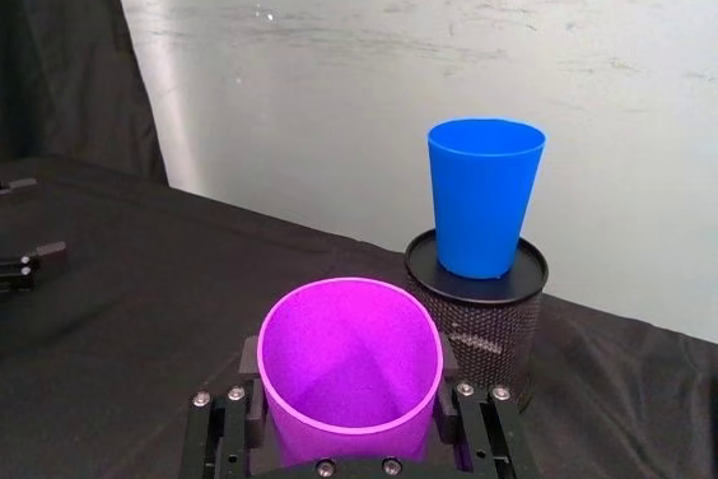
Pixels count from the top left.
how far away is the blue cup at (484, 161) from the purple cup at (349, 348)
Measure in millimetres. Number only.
132
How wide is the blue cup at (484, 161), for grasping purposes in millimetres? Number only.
51
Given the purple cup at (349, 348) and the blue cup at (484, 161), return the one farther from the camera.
blue cup
